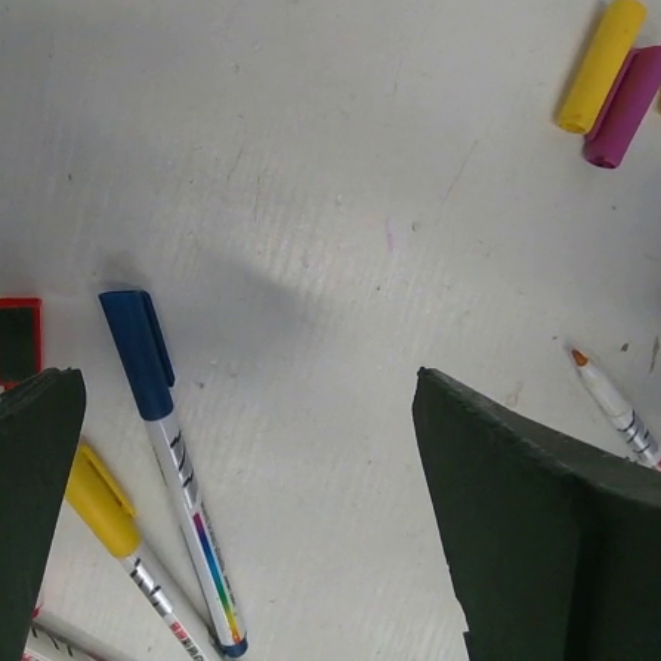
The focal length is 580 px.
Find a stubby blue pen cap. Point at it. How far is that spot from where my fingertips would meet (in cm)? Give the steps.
Where the fingertips would meet: at (245, 382), depth ≈ 14.9 cm
Stubby blue pen cap: at (130, 317), depth ≈ 16.7 cm
Forward = object depth − fingertip depth = 16.7 − 14.9 = 1.8 cm
Right of the fingertips ≈ -3.3 cm
Down from the fingertips ≈ -1.7 cm
Total distance = √(forward² + right² + down²) = √(1.8² + (-3.3)² + (-1.7)²) = 4.1 cm
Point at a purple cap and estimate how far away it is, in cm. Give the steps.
Pixel: (643, 73)
Edges: (610, 94), (645, 112)
Size in the image = √((645 − 610)² + (112 − 94)²) = 39 px
Actual size ≈ 1.3 cm
Depth = focal length × actual size ÷ size in the image = 580 × 1.3 ÷ 39 = 19.3 cm
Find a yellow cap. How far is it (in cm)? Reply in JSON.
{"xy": [93, 494], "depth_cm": 17.8}
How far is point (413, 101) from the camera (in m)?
0.185
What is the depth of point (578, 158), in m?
0.205
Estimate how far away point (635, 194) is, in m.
0.214
